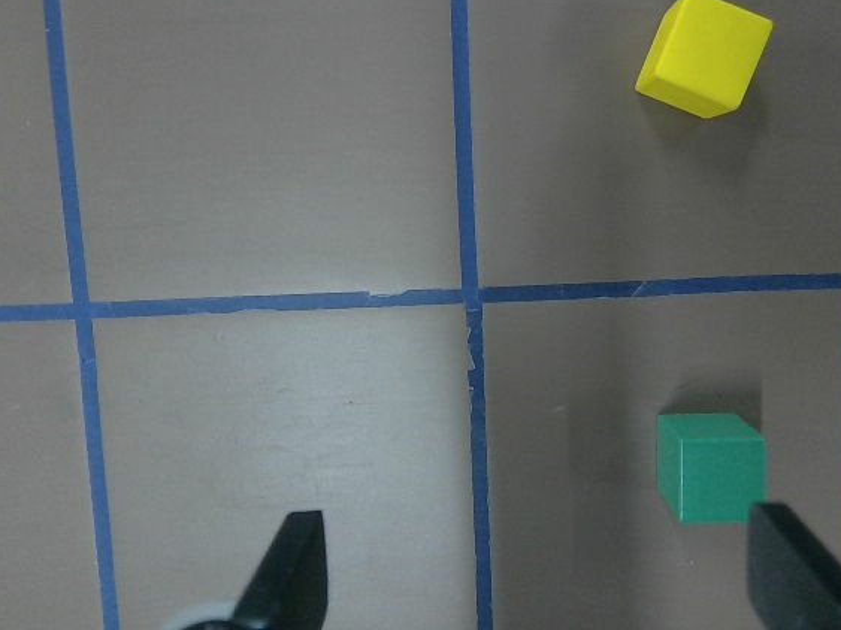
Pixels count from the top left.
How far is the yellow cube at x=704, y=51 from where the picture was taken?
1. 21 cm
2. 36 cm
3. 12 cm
2
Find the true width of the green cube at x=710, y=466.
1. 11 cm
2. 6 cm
2
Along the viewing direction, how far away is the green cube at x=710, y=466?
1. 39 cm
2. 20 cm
1
